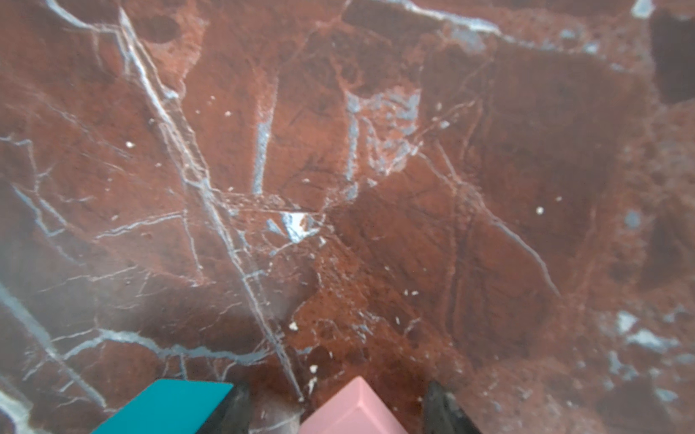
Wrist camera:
pixel 549,20 z distance from camera = 9.3 centimetres.
pixel 432,205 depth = 9.5 centimetres.
est. distance pixel 549,20 to pixel 62,92 = 16.5 centimetres.
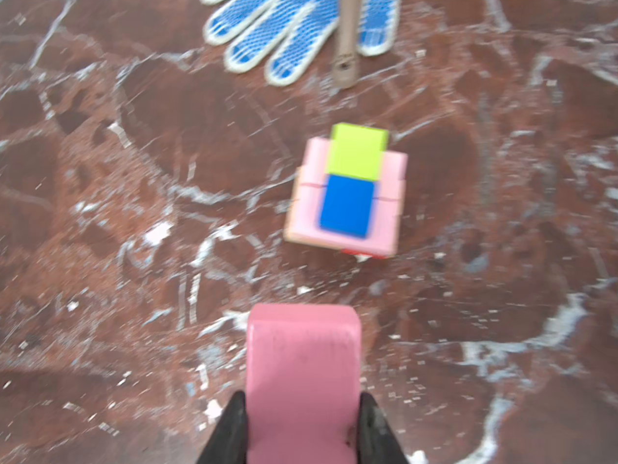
pixel 208,386 z distance from camera = 22.6 centimetres.
pixel 573,112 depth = 25.6 centimetres.
est. distance pixel 586,165 to pixel 137,305 = 34.1 centimetres.
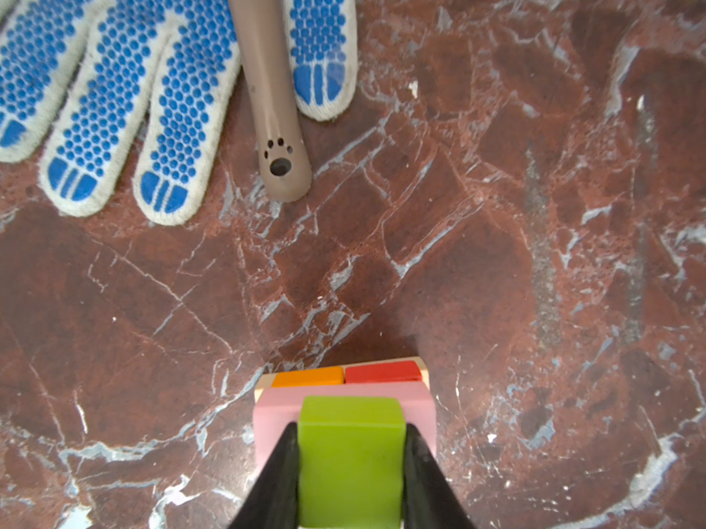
pixel 628,220 z distance from camera = 14.2 centimetres.
pixel 144,392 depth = 13.9 centimetres.
est. distance pixel 5,41 to pixel 77,117 = 3.7 centimetres.
